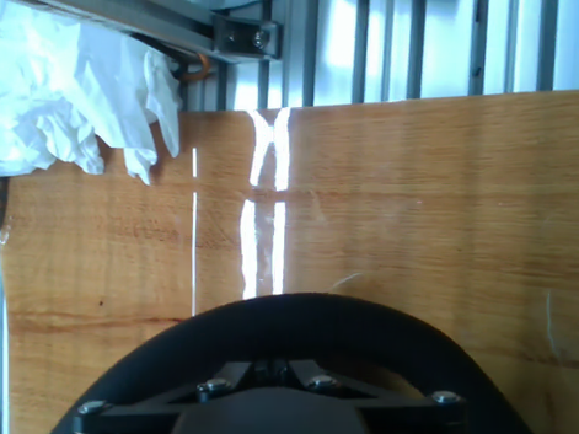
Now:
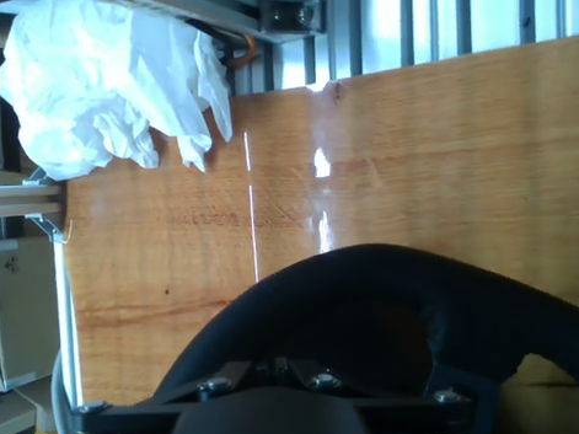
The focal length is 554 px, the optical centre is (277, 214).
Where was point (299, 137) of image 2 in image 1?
[247, 161]
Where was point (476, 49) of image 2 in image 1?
[424, 95]
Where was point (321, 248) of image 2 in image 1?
[259, 277]
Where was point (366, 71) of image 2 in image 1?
[317, 103]
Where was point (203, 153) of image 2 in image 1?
[149, 165]
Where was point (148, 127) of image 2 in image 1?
[93, 133]
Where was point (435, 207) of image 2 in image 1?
[373, 247]
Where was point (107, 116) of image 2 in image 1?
[52, 117]
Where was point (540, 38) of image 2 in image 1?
[487, 91]
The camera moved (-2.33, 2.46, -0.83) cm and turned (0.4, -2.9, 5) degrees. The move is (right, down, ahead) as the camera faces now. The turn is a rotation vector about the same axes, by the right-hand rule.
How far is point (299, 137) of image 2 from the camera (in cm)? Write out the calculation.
Same point in image 1: (247, 161)
Lens distortion: small
Without the rotation = (247, 161) rotated by (-0.4, 2.9, -5) degrees = (271, 167)
Shift in y = 167 - 137 = 30 px
Pixels from centre = 167 - 214 = -47 px
Depth = (focal length * move down - pixels from centre * move ahead) / shift = (554 * 2.46 - (-47) * (-0.83)) / 30 = (1362.84 - 39.01) / 30 = 1323.83 / 30 = 44.1 cm
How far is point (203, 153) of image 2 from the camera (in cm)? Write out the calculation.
Same point in image 1: (149, 165)
Lens distortion: small
Without the rotation = (149, 165) rotated by (-0.4, 2.9, -5) degrees = (175, 179)
Shift in x = 175 - 203 = -28 px
Pixels from centre = 175 - 277 = -102 px
Depth = (focal length * move right - pixels from centre * move ahead) / shift = (554 * (-2.33) - (-102) * (-0.83)) / (-28) = (-1290.82 - 84.66) / (-28) = -1375.48 / (-28) = 49.1 cm
